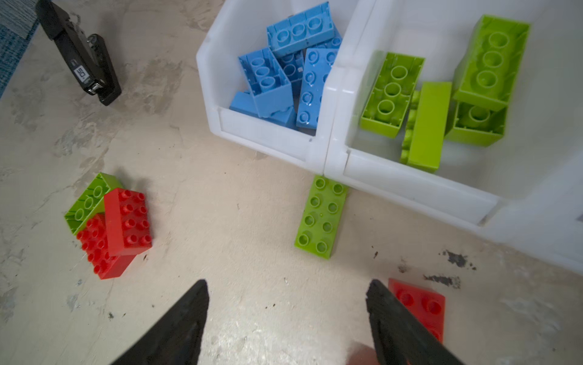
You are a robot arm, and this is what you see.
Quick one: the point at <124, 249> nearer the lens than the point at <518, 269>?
No.
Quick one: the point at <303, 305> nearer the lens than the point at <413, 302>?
No.
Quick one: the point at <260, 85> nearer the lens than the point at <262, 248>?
Yes.
